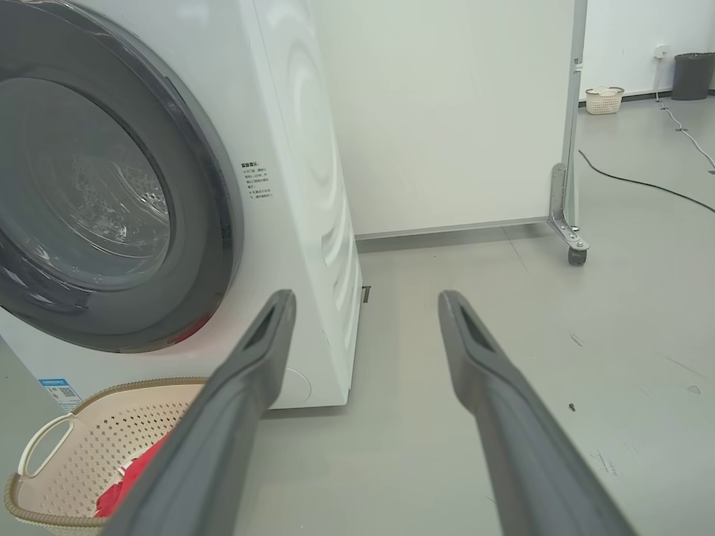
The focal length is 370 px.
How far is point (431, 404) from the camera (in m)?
0.62
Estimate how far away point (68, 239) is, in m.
0.53
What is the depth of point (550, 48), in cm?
78.3
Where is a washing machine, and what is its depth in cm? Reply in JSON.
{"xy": [109, 157], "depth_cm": 46.0}
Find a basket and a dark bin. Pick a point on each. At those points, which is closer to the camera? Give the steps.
Basket: pixel (129, 415), depth ≈ 60.9 cm
Dark bin: pixel (695, 65), depth ≈ 201.4 cm
Compare the depths: 60.9 < 201.4
Closer: basket
